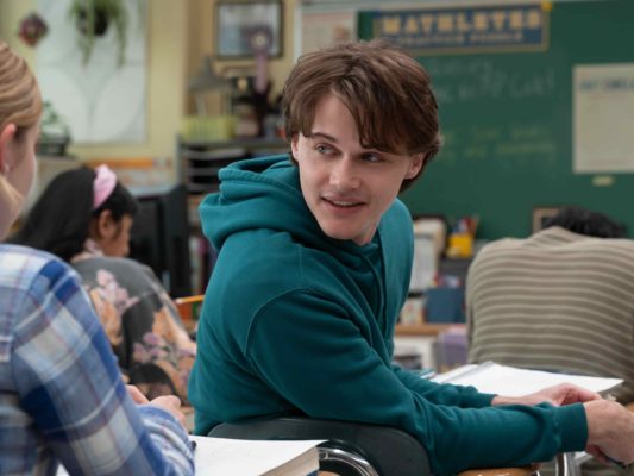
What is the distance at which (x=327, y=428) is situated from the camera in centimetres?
142

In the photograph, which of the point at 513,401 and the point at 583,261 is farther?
the point at 583,261

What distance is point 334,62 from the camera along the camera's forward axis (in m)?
1.45

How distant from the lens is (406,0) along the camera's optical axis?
6.26 meters

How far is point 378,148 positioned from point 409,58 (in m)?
0.15

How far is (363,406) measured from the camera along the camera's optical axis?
4.61 ft

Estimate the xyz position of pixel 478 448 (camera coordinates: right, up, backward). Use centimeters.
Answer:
(22, -29, -143)

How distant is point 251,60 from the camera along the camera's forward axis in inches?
262

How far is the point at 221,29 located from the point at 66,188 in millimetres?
4040

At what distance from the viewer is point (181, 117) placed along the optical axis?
650 centimetres

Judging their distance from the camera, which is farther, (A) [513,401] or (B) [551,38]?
(B) [551,38]

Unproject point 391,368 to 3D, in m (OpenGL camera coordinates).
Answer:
(0.12, -0.21, -1.68)

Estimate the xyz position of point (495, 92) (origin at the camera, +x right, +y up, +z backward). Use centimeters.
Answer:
(104, 85, -609)

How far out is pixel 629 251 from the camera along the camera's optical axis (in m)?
2.63

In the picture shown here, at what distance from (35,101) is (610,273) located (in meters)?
1.95

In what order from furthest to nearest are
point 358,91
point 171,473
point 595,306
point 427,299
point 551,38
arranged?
1. point 551,38
2. point 427,299
3. point 595,306
4. point 358,91
5. point 171,473

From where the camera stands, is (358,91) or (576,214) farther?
(576,214)

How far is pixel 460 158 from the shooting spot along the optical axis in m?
6.11

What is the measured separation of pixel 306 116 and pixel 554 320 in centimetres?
146

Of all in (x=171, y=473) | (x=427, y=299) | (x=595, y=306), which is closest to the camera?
(x=171, y=473)

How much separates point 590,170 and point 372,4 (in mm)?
1633

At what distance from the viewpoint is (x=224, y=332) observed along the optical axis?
145cm

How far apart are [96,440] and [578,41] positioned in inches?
215
